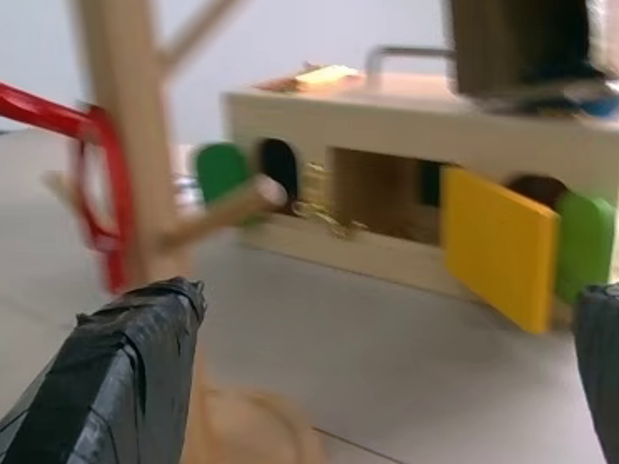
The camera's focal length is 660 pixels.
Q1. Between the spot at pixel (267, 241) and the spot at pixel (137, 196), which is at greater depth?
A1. Of the pair the spot at pixel (267, 241) and the spot at pixel (137, 196), the one farther out is the spot at pixel (267, 241).

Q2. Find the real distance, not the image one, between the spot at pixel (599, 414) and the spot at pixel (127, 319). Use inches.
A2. The distance separating the spot at pixel (599, 414) and the spot at pixel (127, 319) is roughly 2.6 in.

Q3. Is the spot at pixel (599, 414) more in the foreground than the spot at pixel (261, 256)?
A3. Yes.

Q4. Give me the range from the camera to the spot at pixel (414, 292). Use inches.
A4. In this image, the depth of the spot at pixel (414, 292) is roughly 17.7 in.

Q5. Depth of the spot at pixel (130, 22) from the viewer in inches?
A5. The scene depth at the spot at pixel (130, 22) is 8.3 in.

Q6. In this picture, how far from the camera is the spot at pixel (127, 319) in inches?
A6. The distance between the camera and the spot at pixel (127, 319) comes out to 3.1 in.

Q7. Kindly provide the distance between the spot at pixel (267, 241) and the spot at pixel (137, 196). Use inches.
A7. Between the spot at pixel (267, 241) and the spot at pixel (137, 196), the distance is 11.7 in.

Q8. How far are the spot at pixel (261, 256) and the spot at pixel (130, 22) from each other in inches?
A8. A string stretched from the spot at pixel (261, 256) to the spot at pixel (130, 22) would measure 12.8 in.

